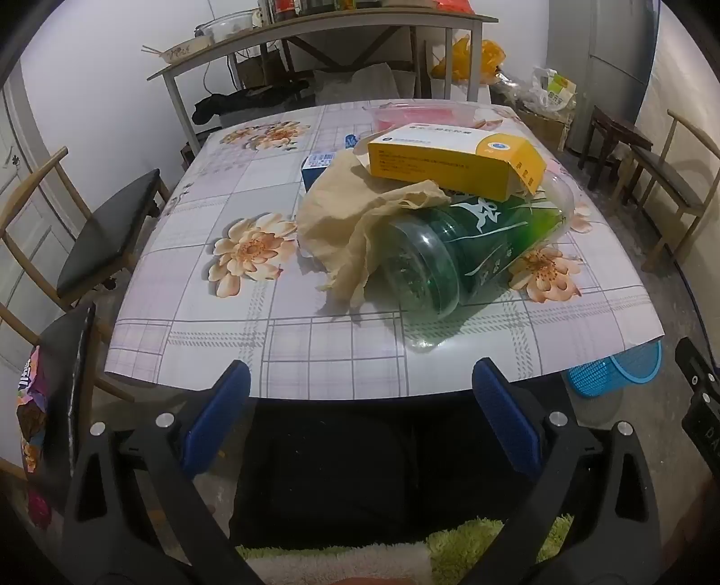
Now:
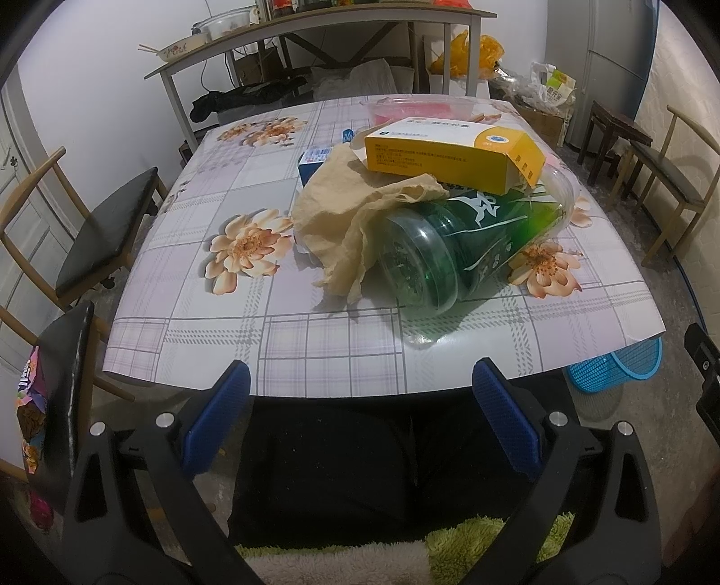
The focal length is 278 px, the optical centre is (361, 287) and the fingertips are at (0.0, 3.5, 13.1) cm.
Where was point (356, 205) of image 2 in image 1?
[359, 211]
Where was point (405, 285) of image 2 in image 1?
[407, 290]
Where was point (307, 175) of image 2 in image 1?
[311, 180]
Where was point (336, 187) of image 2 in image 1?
[340, 192]
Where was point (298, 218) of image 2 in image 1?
[302, 222]
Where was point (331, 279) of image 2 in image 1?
[334, 283]
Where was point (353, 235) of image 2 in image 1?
[357, 240]
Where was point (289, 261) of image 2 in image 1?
[293, 265]
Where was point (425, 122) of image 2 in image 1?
[428, 128]
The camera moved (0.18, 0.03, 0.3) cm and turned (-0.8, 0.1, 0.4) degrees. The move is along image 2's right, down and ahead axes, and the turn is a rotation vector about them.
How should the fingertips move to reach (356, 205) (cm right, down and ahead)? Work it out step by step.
In image 1: (359, 211)
Lens distortion: small
Without the rotation = (359, 211) rotated by (0.8, -0.1, -0.4) degrees = (358, 207)
Disparity in x = 358 - 356 = 2 px, too small to triangulate
Estimated depth ≈ 19.5 cm
Right of the camera ≈ -0.4 cm
Down from the camera ≈ -5.9 cm
Offset = (right, down, depth) - fingertips = (-0.4, -5.9, 19.5) - (0.0, 3.5, 13.1) = (-0.4, -9.4, 6.4) cm
Would the fingertips close on that exact spot? no
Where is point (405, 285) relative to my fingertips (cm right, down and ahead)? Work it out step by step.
In image 1: (407, 290)
Lens distortion: small
Without the rotation = (407, 290) rotated by (0.8, -0.1, -0.4) degrees = (407, 286)
Disparity in x = 407 - 405 = 2 px, too small to triangulate
Estimated depth ≈ 16.8 cm
Right of the camera = (x - centre x) · depth / focal length = (405 - 361) · 16.8 / 278 = 2.7 cm
Down from the camera = (y - centre y) · depth / focal length = (285 - 287) · 16.8 / 278 = -0.1 cm
Offset = (right, down, depth) - fingertips = (2.7, -0.1, 16.8) - (0.0, 3.5, 13.1) = (2.7, -3.6, 3.7) cm
Would the fingertips close on that exact spot? no
